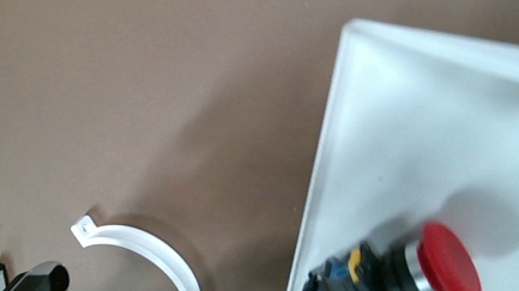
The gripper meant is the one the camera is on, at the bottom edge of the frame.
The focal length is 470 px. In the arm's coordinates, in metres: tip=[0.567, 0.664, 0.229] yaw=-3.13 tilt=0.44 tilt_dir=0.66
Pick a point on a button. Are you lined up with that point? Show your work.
Button: at (422, 272)
Spot straight below the gripper: (308, 94)
Offset right in the image ≈ 0.082 m
Offset up in the image ≈ -0.021 m
Image right, in the arm's axes = (cos(yaw), sin(yaw)) = (cos(-3.13), sin(-3.13)) = (-1.000, -0.012)
Image up, in the arm's axes = (-sin(yaw), cos(yaw)) = (0.012, -1.000)
Move = offset right × image right + offset up × image up = 0.082 × (-1.000, -0.012) + (-0.021) × (0.012, -1.000) = (-0.082, 0.020) m
Target = tip + move = (0.567, 0.664) + (-0.082, 0.020) = (0.485, 0.684) m
Distance to move = √((-0.082)² + 0.020²) = 0.084 m
Lined up (within 0.02 m)? 0.084 ≥ 0.02, so no
